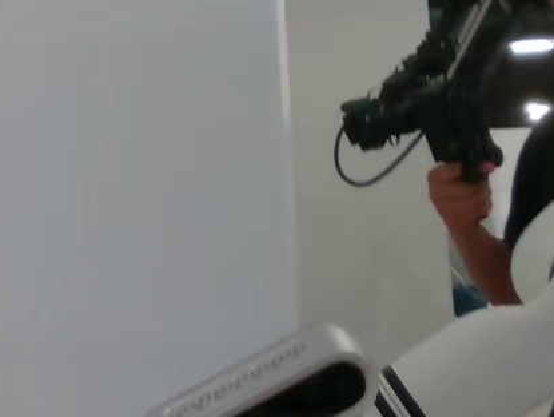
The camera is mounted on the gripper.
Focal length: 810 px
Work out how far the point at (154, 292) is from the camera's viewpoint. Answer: 78.0 centimeters
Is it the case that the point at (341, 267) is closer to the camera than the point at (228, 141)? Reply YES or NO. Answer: NO
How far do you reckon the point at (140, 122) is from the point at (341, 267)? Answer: 110.0 centimeters
